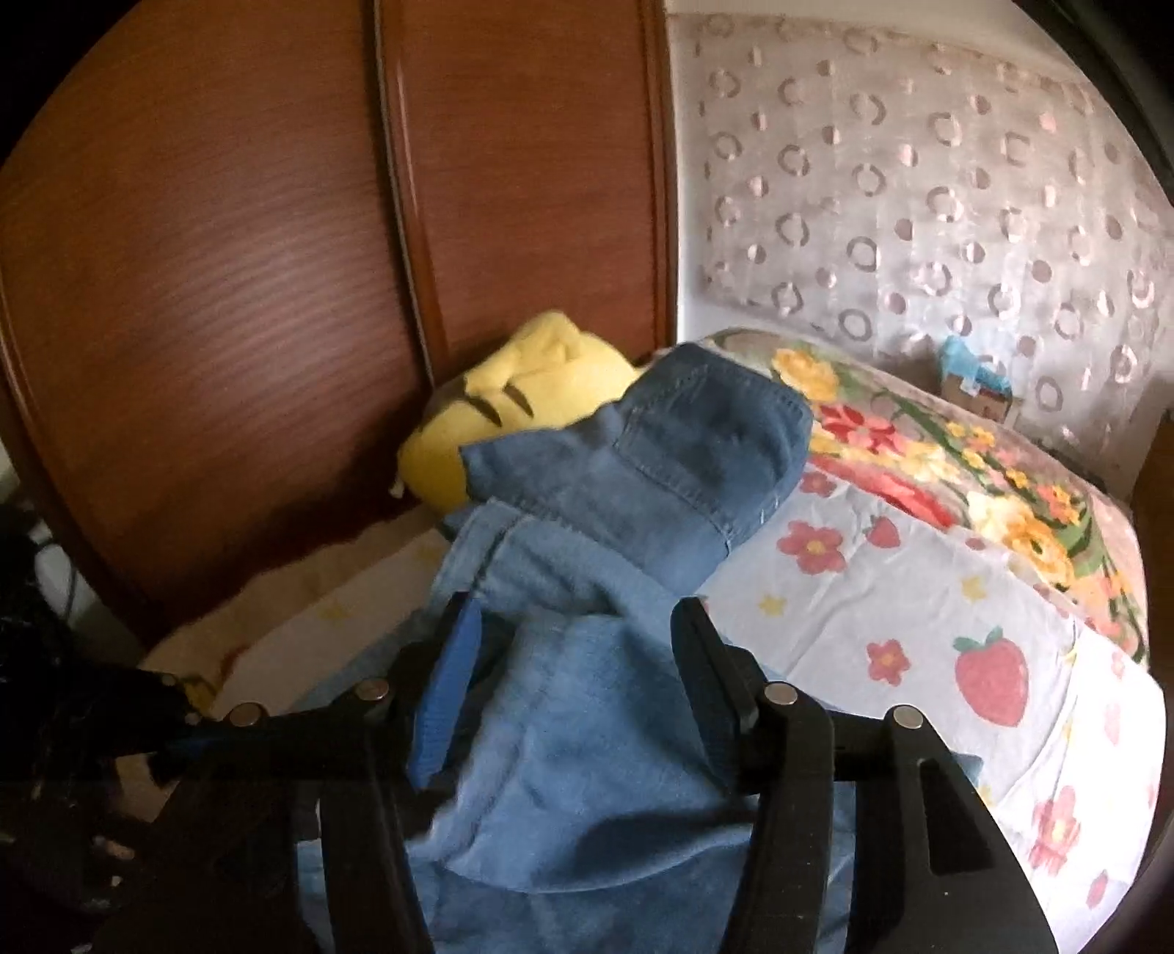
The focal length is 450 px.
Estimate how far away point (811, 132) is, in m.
1.187
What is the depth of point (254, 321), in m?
0.520
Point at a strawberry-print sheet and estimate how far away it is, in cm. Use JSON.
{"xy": [870, 607], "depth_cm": 24.9}
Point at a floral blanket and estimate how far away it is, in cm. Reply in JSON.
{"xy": [943, 465], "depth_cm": 76.2}
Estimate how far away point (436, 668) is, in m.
0.084
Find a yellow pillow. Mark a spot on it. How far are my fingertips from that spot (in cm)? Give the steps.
Where the fingertips would meet: pixel (577, 610), depth: about 12.9 cm
Yellow pillow: pixel (552, 372), depth: about 63.2 cm
Forward = object depth - fingertip depth = 63.2 - 12.9 = 50.3 cm
Right of the fingertips: about -3.1 cm
Down from the fingertips: about -19.8 cm
Total distance = sqrt(forward^2 + right^2 + down^2) = sqrt(50.3^2 + (-3.1)^2 + (-19.8)^2) = 54.1 cm
